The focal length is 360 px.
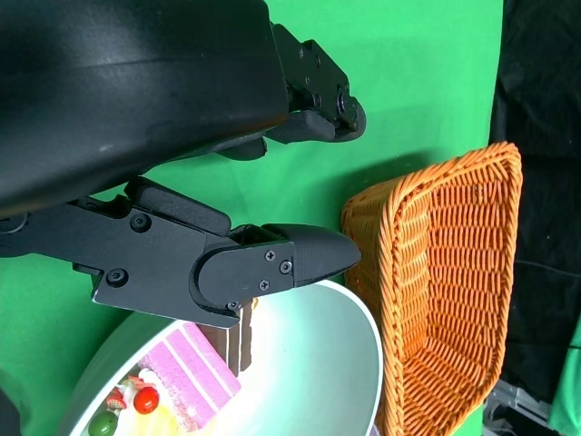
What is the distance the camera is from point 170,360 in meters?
0.199

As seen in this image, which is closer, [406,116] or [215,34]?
[215,34]

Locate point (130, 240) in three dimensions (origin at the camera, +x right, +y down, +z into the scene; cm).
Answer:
(-4.8, 0.6, 10.2)

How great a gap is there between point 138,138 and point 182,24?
27mm

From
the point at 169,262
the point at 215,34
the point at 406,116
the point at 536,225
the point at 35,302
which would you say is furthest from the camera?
the point at 536,225

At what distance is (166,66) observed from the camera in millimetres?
72

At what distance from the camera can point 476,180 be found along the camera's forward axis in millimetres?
362

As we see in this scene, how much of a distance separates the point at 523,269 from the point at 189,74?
92.7cm

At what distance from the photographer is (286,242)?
0.395 feet

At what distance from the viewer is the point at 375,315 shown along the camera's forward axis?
28.5 centimetres

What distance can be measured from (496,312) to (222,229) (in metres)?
0.377

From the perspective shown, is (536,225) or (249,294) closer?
(249,294)

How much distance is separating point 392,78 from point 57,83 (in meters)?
0.322

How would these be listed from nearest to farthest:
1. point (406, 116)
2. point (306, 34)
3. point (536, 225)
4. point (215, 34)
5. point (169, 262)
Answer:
point (215, 34) < point (169, 262) < point (306, 34) < point (406, 116) < point (536, 225)

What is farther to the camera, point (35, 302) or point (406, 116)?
point (406, 116)

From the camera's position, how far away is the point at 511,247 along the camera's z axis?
0.363 meters

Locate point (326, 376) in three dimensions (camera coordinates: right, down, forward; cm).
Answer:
(2.3, 12.5, 28.2)

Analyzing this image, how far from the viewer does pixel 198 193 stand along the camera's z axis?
0.806 ft

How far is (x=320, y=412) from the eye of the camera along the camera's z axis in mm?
281

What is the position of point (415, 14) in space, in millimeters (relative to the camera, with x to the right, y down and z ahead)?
(112, -194, 336)

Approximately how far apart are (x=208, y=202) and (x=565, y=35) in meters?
0.752

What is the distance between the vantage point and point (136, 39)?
0.225 ft
